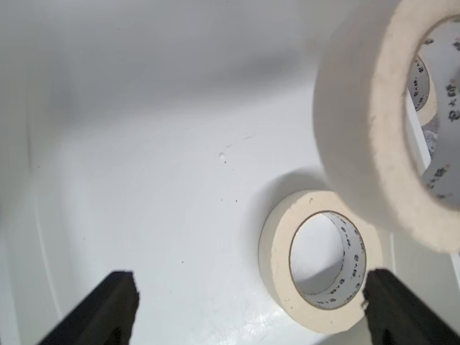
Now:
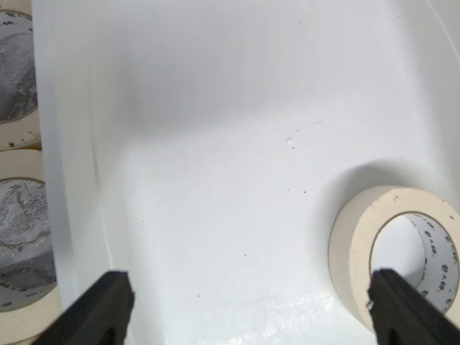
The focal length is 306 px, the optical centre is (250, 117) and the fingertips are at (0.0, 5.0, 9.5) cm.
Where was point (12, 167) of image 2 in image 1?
out of view
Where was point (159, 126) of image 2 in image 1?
[97, 147]
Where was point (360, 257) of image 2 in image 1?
[281, 254]
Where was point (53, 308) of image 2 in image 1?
out of view
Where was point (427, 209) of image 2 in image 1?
[337, 207]
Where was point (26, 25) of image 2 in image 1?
out of view
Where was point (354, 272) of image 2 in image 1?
[276, 267]
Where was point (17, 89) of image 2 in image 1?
out of view
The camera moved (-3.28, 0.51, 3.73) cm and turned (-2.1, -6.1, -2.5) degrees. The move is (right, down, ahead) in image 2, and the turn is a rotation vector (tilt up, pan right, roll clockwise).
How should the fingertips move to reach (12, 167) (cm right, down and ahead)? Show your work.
In image 1: out of view, so can't triangulate
Depth ≈ 20.9 cm
Right of the camera = (x - centre x) * depth / focal length = (12 - 250) * 20.9 / 306 = -16.3 cm
Down from the camera = (y - centre y) * depth / focal length = (167 - 117) * 20.9 / 306 = 3.4 cm
From the fingertips = (right, down, depth) - fingertips = (-16.3, 3.4, 20.9) - (0.0, 5.0, 9.5) = (-16.3, -1.6, 11.4) cm
Would the fingertips close on that exact spot? no
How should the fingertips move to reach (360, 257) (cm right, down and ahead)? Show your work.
In image 1: (281, 254)
Lens distortion: small
With the camera's turn undone = (281, 254) rotated by (2.1, 6.1, 2.5) degrees = (308, 245)
Disparity in x = 308 - 360 = -52 px
Pixels from centre = 308 - 250 = 58 px
Depth = (focal length * move right - pixels from centre * move ahead) / disparity = (306 * (-3.28) - 58 * 3.73) / (-52) = (-1003.68 - 216.34) / (-52) = -1220.02 / (-52) = 23.5 cm
Right of the camera ≈ 8.5 cm
Down from the camera ≈ 10.1 cm
From the fingertips = (right, down, depth) - fingertips = (8.5, 10.1, 23.5) - (0.0, 5.0, 9.5) = (8.5, 5.1, 14.0) cm
Would the fingertips close on that exact spot? no
